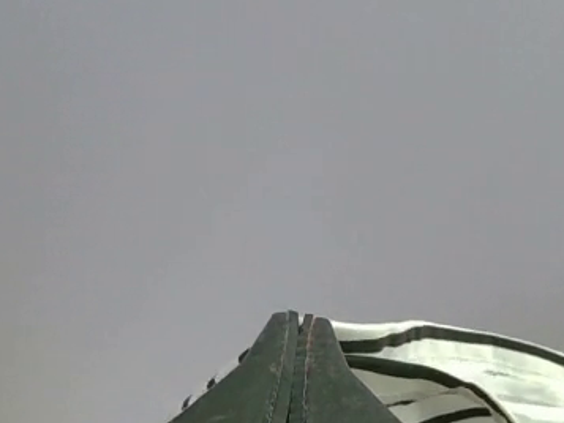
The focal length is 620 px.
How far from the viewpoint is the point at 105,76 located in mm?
407

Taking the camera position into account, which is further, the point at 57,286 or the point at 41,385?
the point at 41,385

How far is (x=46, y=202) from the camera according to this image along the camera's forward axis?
444 millimetres

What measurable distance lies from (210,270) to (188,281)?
0.020 meters

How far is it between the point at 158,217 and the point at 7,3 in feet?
0.557

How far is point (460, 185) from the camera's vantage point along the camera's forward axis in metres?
0.520

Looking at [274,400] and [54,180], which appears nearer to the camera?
[274,400]

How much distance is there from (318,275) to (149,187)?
6.58 inches

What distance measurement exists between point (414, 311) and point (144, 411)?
27.1 cm

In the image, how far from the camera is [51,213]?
44.9 centimetres

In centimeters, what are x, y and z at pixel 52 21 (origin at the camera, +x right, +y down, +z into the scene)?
(-13.4, -11.1, 38.3)

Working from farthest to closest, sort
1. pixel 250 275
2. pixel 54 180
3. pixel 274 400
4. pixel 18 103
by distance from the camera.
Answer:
pixel 250 275
pixel 54 180
pixel 18 103
pixel 274 400

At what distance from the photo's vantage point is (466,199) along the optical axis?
1.740 ft

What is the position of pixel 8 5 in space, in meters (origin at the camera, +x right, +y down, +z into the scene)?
(-0.156, -0.117, 0.373)

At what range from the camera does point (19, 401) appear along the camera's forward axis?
52.9 centimetres

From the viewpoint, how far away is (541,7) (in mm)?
448

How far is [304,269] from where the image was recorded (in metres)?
0.528

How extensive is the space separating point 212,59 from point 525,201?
30.7 centimetres

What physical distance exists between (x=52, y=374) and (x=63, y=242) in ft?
0.438

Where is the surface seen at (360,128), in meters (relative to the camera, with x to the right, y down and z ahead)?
(0.060, -0.062, 0.470)

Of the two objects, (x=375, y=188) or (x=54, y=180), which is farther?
(x=375, y=188)

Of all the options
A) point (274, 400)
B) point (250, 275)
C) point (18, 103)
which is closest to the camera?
point (274, 400)

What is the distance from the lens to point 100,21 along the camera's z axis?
38.9 cm
